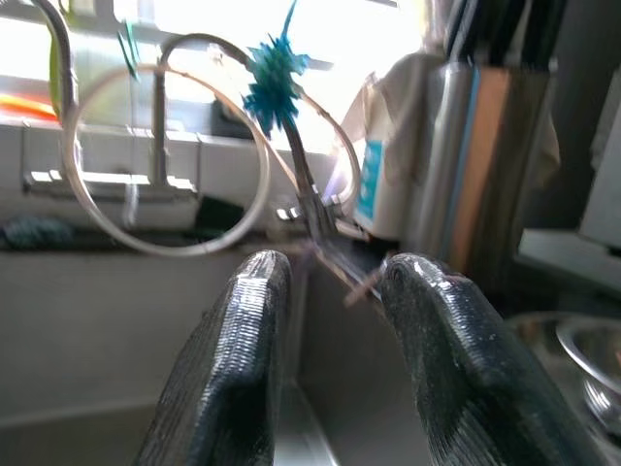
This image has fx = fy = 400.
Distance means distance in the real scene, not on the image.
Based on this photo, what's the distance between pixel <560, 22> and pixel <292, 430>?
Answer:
56.1cm
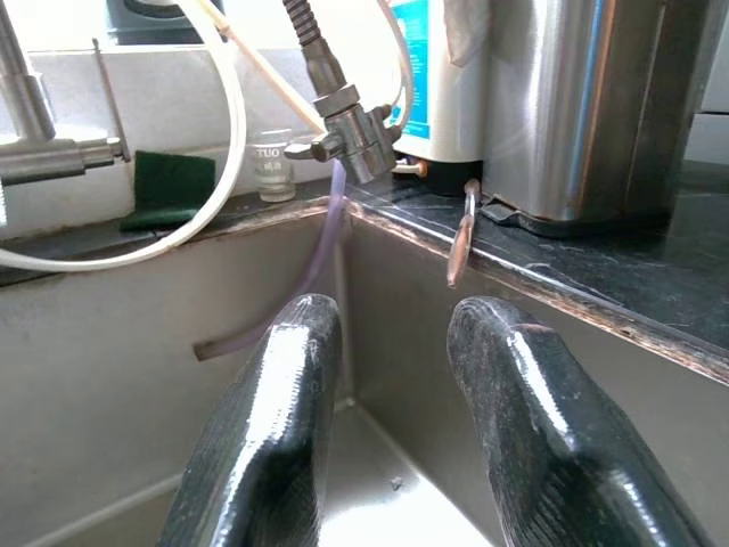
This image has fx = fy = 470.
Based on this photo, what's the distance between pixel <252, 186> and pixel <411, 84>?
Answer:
17.6cm
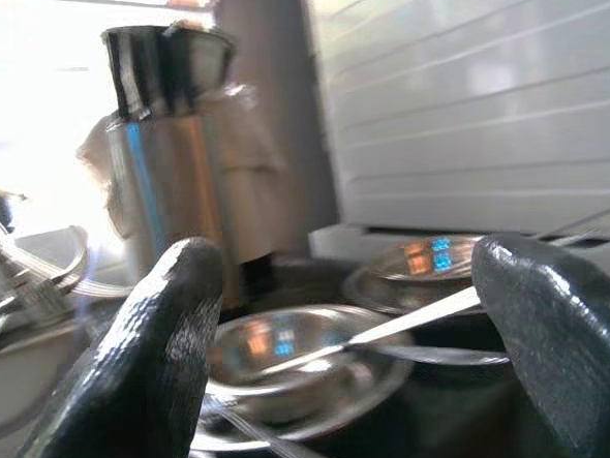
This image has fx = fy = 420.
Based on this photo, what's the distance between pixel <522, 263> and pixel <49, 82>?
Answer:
75.1cm
